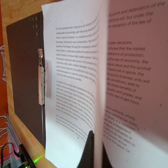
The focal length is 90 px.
(1) From where this photo was taken, how far away is the point at (17, 25) (centimetres)? No need to be exact.
Solution: 29
(2) How much larger is the depth of the top sheet at pixel (73, 73) than that of the point at (117, 36) (centimetres)? No need to be exact.
Solution: 5
(3) farther from camera: the point at (97, 154) or the point at (15, 35)?
Solution: point at (15, 35)
(4) How far does the point at (15, 44) lie from the point of view of this shot (centimetres)? No need to be exact.
Solution: 32
(5) Distance of the point at (128, 153) from the lens (centimetres)? No need to be exact.
Solution: 11
